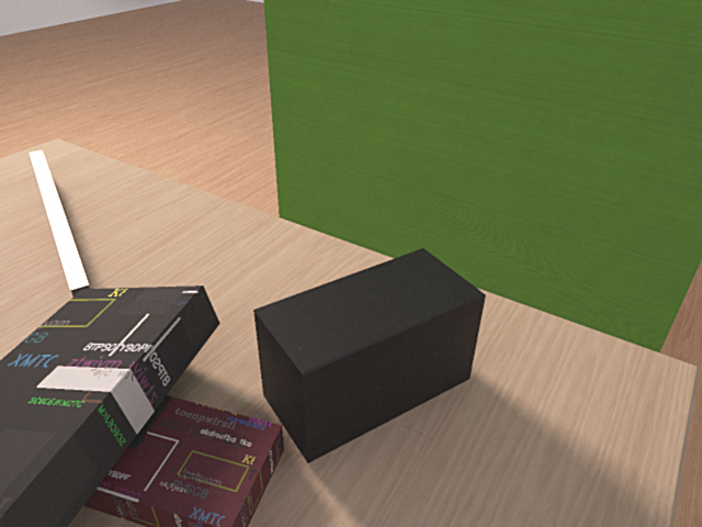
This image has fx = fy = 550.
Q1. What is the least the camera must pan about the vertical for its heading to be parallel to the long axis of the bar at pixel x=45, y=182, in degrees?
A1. around 31°

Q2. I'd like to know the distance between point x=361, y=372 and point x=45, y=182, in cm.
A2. around 29.6 centimetres

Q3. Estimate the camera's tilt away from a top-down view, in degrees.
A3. around 55°

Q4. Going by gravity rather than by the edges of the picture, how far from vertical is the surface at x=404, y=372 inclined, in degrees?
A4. around 0°

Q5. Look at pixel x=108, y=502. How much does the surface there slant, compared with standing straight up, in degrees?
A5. around 0°

